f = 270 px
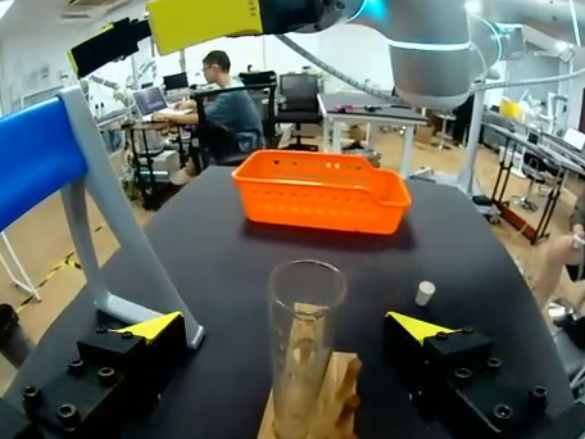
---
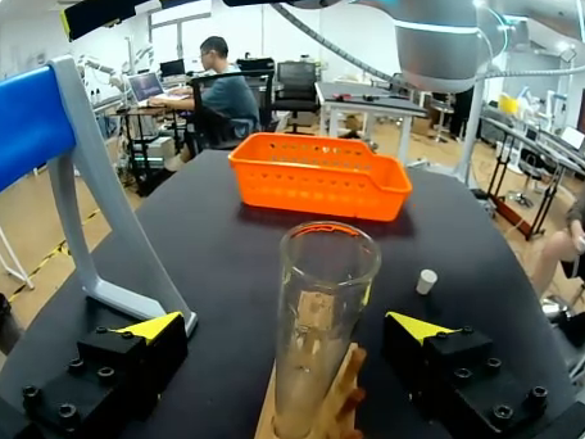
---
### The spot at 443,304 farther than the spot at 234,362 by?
0.2 ft

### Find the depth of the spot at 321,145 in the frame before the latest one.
11.2 ft

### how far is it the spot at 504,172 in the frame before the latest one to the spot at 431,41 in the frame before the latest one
12.3 ft

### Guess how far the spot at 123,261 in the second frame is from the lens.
1.1 ft

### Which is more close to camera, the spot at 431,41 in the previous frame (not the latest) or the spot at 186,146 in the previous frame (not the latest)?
the spot at 431,41 in the previous frame (not the latest)

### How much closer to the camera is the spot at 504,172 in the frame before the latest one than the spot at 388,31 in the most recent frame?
3.7 ft

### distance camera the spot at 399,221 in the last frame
1.4 ft

